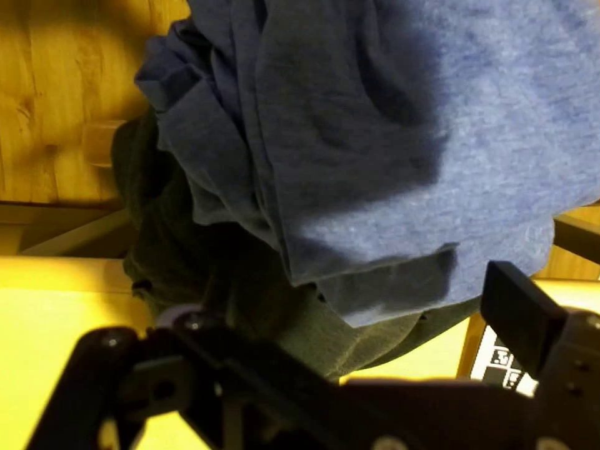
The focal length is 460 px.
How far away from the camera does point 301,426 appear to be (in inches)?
2.99

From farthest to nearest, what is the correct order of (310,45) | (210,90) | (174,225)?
1. (174,225)
2. (210,90)
3. (310,45)

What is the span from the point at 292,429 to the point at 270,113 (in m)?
0.131

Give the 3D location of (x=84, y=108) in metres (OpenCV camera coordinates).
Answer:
(-0.563, -0.305, 1.165)

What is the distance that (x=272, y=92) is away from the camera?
18.0 centimetres

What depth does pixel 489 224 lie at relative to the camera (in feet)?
0.631

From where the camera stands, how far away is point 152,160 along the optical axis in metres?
0.256

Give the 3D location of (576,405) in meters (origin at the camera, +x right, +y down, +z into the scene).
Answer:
(0.047, 0.031, 0.082)

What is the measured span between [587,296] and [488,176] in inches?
13.11

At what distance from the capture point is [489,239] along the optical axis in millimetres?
213

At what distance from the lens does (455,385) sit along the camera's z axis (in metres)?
0.098

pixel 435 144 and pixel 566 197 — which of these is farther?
pixel 566 197

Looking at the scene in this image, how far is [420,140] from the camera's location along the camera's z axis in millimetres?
175

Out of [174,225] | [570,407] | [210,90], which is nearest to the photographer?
[570,407]

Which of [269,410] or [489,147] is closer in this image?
[269,410]

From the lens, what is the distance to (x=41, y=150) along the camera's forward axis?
118.5 cm

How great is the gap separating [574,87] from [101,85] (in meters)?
1.182

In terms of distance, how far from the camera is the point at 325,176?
0.595 ft

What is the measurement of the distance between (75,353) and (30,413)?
453mm

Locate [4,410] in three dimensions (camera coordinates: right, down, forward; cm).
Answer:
(-30.6, 19.2, 45.6)

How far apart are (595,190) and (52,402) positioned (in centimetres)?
22.2

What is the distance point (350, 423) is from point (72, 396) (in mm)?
54

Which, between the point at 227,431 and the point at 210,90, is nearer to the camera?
the point at 227,431
